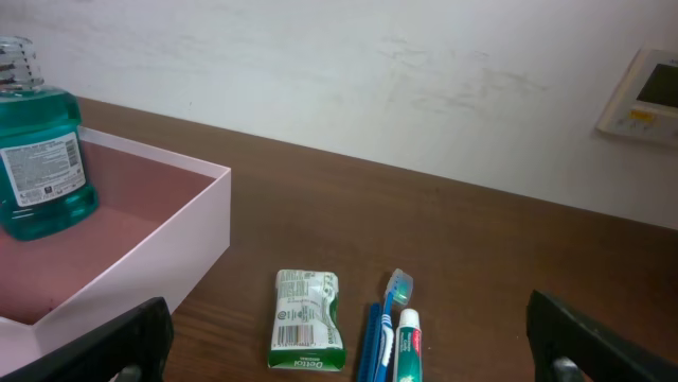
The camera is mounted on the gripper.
What planar move lines the claw up with the green soap packet, no forward motion?
A: 2 centimetres right; 13 centimetres down
B: 2 centimetres left; 13 centimetres down
C: 2 centimetres right; 13 centimetres up
D: 2 centimetres left; 13 centimetres up
=> B: 2 centimetres left; 13 centimetres down
Would the hand remain short of the bottle located at <48, 194> following a 14 centimetres forward move along its axis?
A: No
B: Yes
=> B: Yes
Quick one: depth of the toothbrush located at <400, 282>?
A: 16 centimetres
B: 34 centimetres
=> B: 34 centimetres
would 7 centimetres of forward travel leave the gripper short of the green soap packet
A: Yes
B: No
=> A: Yes
